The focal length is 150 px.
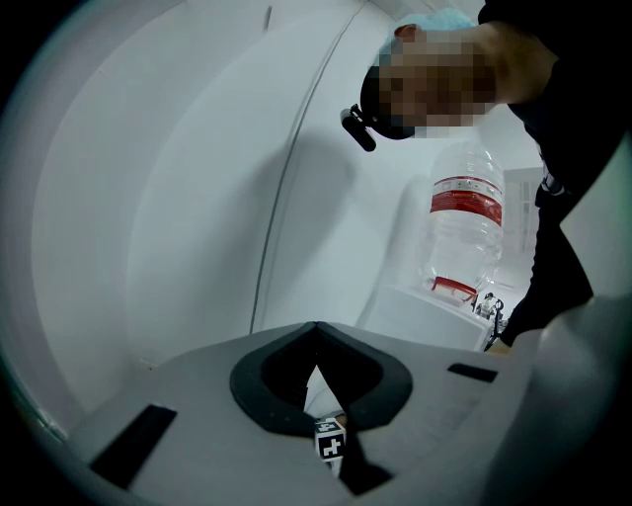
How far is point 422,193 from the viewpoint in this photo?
442 mm

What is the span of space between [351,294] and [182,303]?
15.65 inches

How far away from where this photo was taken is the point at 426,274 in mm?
410

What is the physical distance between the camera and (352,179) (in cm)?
34.2

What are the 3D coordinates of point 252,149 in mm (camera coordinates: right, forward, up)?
(-130, 257, 209)

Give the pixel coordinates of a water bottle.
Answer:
(464,222)

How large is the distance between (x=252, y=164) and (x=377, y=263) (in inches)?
15.36

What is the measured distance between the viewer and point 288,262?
31.2 cm

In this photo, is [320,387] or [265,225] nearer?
[265,225]

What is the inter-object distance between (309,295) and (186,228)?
296 millimetres

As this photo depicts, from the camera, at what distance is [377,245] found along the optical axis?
391 millimetres

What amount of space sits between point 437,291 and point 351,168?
1.278 feet

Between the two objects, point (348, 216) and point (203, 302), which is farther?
point (348, 216)

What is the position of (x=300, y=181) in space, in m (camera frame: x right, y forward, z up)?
(-0.033, 0.301, 0.150)

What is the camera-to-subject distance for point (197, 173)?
0.23 meters

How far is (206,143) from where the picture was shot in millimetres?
223

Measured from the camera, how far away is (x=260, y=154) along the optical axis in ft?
0.87
